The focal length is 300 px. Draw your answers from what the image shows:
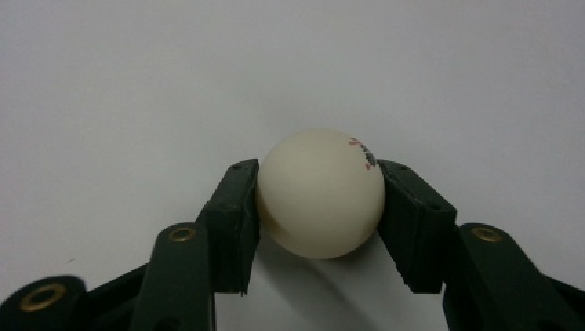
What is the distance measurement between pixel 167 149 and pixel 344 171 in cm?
7.9

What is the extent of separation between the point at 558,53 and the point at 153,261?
0.20 meters

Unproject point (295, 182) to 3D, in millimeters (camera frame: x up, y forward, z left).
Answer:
(-4, 71, -1)

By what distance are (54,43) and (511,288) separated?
189mm

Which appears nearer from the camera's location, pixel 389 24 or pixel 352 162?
pixel 352 162

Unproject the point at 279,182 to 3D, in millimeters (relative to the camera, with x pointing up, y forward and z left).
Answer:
(-4, 73, 3)

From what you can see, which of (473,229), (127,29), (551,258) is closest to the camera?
(473,229)

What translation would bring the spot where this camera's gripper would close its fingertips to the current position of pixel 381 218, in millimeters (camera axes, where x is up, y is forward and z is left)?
(-9, -25, -17)

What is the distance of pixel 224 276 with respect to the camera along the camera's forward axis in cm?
7.1

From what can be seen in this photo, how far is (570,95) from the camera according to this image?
0.14m

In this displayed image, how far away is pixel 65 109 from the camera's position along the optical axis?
124 millimetres

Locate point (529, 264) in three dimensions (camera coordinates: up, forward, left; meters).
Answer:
(-0.019, 0.057, -0.046)

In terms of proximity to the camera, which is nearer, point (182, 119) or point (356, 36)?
point (182, 119)

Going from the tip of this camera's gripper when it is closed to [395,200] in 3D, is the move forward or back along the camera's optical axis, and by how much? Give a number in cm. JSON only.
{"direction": "back", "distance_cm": 3.4}

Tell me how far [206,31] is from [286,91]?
0.175 feet

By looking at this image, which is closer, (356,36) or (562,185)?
(562,185)

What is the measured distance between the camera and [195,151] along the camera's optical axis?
4.67 inches

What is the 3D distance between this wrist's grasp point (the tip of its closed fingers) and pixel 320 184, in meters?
0.04

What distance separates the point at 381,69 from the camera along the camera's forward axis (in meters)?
0.14

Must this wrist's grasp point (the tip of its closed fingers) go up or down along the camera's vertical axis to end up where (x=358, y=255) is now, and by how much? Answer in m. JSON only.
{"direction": "down", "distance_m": 0.025}

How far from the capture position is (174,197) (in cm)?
11.0

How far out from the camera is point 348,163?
0.07 metres

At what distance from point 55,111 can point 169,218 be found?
0.231ft

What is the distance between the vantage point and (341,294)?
9.9cm

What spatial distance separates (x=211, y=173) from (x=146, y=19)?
9.2 cm

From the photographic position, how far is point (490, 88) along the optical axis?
5.44 inches

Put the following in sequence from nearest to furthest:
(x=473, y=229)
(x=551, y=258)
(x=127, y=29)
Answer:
1. (x=473, y=229)
2. (x=551, y=258)
3. (x=127, y=29)
